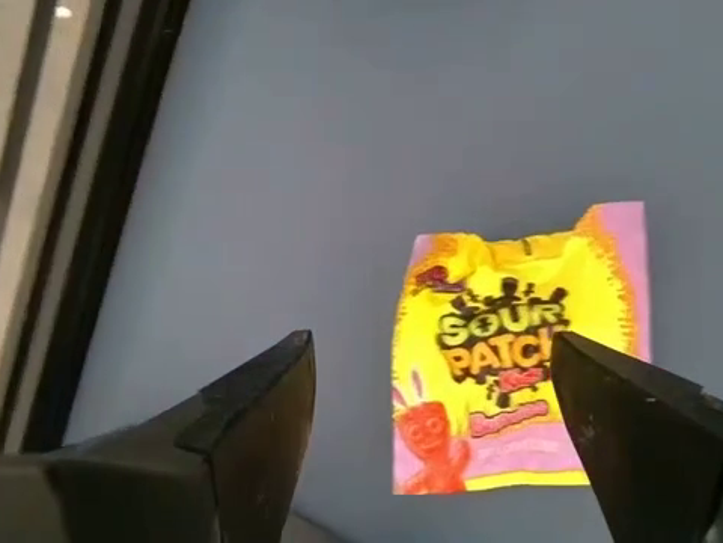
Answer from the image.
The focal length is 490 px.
Input: How far is it from the surface at (x=195, y=136) over to the surface at (x=214, y=287)? A rough figure will do.
Output: 52 mm
Input: Is the surface at (x=663, y=408) set back farther from the camera than the surface at (x=214, y=287)? Answer yes or no.
Output: no
Input: When you look at this photo, can you tell me which of the two, the surface at (x=184, y=414) or the surface at (x=151, y=371), is positioned farther away from the camera that took it?
Output: the surface at (x=151, y=371)
Input: Camera-to-surface at (x=11, y=389) range? A rough figure will do.
Output: 185 mm
Input: Please give distance of the surface at (x=116, y=359) from the surface at (x=11, y=389). A rough figure will do.
Output: 37 mm
Input: How far does the surface at (x=663, y=408) sit from the surface at (x=184, y=414)? A rough figure will do.
Output: 68 mm
Input: I'd like the distance from the camera to the surface at (x=195, y=136). A rough figure will do.
Output: 171 mm
Input: What depth does the camera see the surface at (x=116, y=359) at? A rough figure will do.
Output: 189 mm
